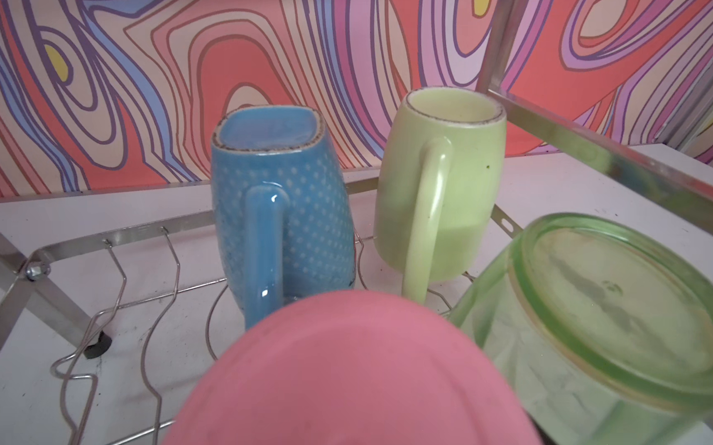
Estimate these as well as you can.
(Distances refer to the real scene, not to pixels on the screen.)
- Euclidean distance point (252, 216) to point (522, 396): 0.116 m
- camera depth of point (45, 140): 0.333 m
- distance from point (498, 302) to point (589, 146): 0.105 m
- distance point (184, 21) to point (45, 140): 0.219 m
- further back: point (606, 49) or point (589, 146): point (606, 49)
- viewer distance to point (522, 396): 0.095 m
